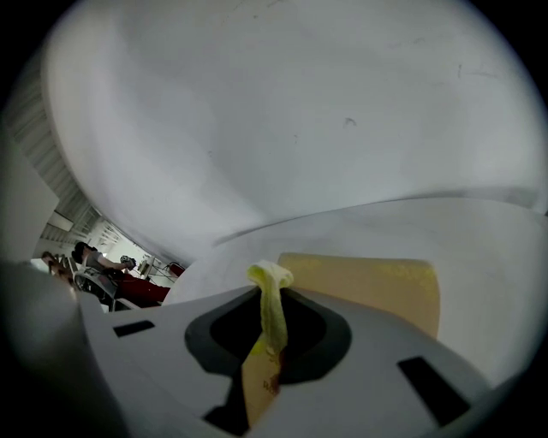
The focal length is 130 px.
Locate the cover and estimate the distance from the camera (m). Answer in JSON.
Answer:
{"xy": [367, 287], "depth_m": 0.080}

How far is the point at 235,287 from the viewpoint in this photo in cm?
21.0

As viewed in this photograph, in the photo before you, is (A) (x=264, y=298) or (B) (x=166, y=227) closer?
(A) (x=264, y=298)

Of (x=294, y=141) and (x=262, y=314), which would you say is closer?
(x=262, y=314)

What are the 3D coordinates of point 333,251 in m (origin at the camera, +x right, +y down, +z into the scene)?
(0.081, 0.042, 0.162)

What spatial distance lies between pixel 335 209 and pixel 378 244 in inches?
3.38

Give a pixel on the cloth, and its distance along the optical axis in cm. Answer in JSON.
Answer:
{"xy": [272, 302], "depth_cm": 9.7}

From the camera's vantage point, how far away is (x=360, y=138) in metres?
0.11

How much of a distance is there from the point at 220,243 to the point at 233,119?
1.257 feet

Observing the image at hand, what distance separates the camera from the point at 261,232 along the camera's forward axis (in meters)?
0.27

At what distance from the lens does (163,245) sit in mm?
867

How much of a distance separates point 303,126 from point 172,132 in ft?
0.65

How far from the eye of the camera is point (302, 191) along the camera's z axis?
0.620 feet

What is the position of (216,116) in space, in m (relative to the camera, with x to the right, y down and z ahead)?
(-0.072, -0.130, 0.129)

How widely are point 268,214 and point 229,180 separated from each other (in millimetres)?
94

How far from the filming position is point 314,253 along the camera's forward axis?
176 mm

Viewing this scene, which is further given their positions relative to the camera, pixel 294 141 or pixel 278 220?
pixel 278 220

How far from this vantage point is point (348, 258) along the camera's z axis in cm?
10.4

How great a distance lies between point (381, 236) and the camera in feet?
0.44
